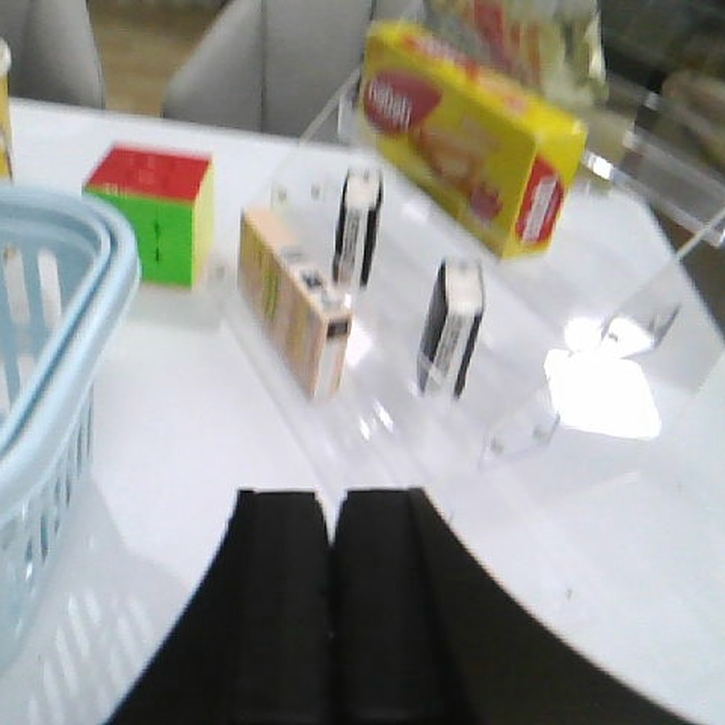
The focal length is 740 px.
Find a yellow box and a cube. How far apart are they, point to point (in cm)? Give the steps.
Yellow box: pixel (472, 136), depth ~ 45.7 cm
Cube: pixel (157, 188), depth ~ 58.8 cm
Gap in the image plane ~ 22.1 cm
Depth gap = 58.8 - 45.7 = 13.1 cm
Total distance = sqrt(gap in the image plane**2 + depth gap**2) = sqrt(22.1**2 + 13.1**2) = 25.7 cm
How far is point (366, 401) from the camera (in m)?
0.56
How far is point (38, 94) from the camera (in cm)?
97.0
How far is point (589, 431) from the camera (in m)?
0.57
